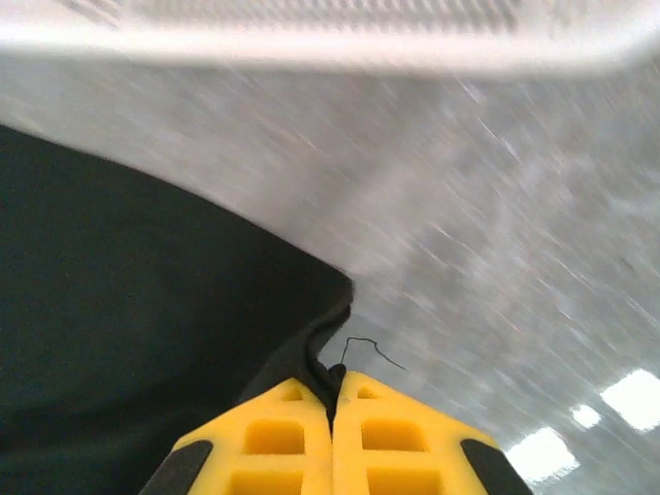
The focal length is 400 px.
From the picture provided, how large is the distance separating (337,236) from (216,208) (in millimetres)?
90

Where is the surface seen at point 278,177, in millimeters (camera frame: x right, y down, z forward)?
(-37, -45, 272)

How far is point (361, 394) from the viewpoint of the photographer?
0.08 metres

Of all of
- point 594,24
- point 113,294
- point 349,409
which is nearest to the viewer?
point 349,409

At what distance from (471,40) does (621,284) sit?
0.17 metres

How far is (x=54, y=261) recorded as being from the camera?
11.79 inches

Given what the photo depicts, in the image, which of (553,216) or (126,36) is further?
(126,36)

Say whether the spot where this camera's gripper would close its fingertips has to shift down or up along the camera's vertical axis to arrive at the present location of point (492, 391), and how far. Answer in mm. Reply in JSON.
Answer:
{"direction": "down", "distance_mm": 53}

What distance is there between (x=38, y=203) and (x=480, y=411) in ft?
1.15

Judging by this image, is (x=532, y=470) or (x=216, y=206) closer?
(x=532, y=470)

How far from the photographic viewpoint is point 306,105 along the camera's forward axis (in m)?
0.27

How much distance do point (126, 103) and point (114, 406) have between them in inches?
8.66

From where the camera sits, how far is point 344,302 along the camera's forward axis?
25.9 cm

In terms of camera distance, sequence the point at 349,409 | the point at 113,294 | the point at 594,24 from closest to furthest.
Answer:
1. the point at 349,409
2. the point at 594,24
3. the point at 113,294

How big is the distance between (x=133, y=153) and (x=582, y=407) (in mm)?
341

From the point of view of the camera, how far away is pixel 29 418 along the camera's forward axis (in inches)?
10.91

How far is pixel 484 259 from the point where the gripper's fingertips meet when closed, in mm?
175

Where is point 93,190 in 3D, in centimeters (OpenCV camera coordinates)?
(-18.3, -4.1, 30.4)

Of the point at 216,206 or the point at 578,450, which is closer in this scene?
the point at 578,450

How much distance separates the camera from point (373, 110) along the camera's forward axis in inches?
10.11

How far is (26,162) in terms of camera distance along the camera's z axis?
0.32m

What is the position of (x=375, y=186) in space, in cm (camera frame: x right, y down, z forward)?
(2.6, -3.7, 25.6)

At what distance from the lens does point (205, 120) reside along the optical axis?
28.6 centimetres

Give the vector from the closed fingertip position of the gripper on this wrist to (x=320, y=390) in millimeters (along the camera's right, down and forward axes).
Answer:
(-3, -6, -12)

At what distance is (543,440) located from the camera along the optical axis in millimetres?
233

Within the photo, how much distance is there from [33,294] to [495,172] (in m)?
0.33

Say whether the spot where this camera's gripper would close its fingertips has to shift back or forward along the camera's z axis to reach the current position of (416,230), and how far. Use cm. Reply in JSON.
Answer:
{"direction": "forward", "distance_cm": 15.7}
